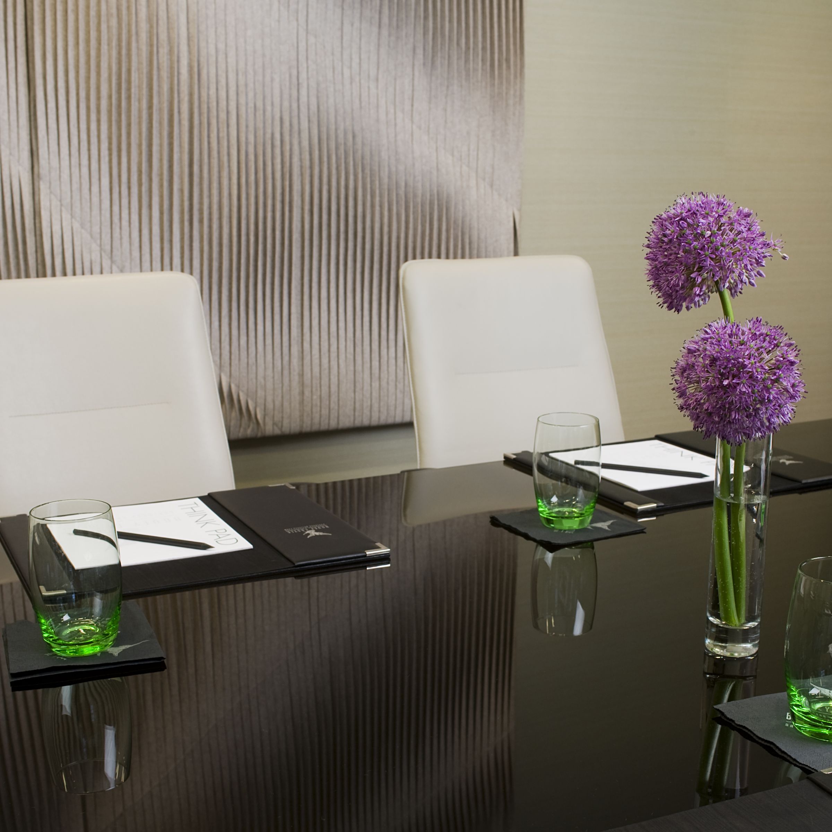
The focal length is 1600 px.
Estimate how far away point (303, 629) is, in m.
1.325
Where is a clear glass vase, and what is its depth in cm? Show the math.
Position in the image: (738, 547)
Endpoints: (730, 656), (745, 443)
Span in pixels = √((745 − 730)² + (656 − 443)²) = 214 px
Actual span ≈ 16.6 cm
Depth = focal length × actual span / span in pixels = 1600 × 16.6 / 214 = 124.1 cm
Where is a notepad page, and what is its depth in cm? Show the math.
Position in the image: (649, 459)
Endpoints: (551, 454), (712, 469)
Span in pixels = √((712 − 551)² + (469 − 454)²) = 162 px
Actual span ≈ 18.4 cm
Depth = focal length × actual span / span in pixels = 1600 × 18.4 / 162 = 181.7 cm
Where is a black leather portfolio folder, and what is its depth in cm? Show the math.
Position in the image: (298, 525)
Endpoints: (213, 492), (386, 553)
Span in pixels = √((386 − 213)² + (553 − 492)²) = 183 px
Actual span ≈ 17.8 cm
Depth = focal length × actual span / span in pixels = 1600 × 17.8 / 183 = 155.6 cm
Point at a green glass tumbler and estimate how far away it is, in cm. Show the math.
Position in the image: (76, 575)
Endpoints: (69, 500), (82, 655)
Span in pixels = √((82 − 69)² + (655 − 500)²) = 156 px
Actual span ≈ 12.1 cm
Depth = focal length × actual span / span in pixels = 1600 × 12.1 / 156 = 124.1 cm
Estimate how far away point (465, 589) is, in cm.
140.7
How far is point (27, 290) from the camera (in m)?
1.805
